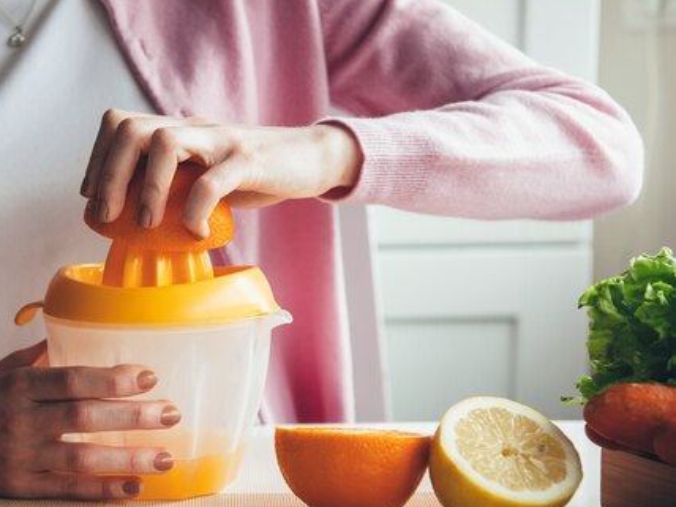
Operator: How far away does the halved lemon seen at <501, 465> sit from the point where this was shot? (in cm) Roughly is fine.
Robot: roughly 94cm
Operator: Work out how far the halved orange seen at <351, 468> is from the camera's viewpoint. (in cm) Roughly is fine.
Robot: roughly 93cm
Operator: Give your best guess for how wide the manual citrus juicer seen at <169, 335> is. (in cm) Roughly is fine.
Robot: roughly 12cm
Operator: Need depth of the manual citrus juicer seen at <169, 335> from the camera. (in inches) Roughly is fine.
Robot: roughly 37in
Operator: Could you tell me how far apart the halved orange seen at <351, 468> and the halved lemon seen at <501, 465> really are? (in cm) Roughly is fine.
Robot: roughly 8cm
